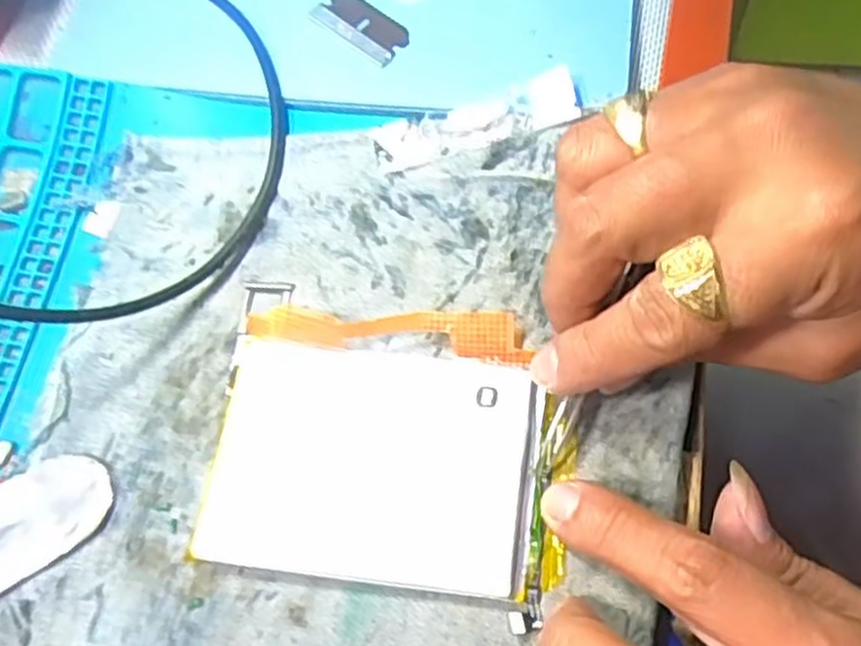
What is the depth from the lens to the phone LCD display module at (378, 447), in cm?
22.4
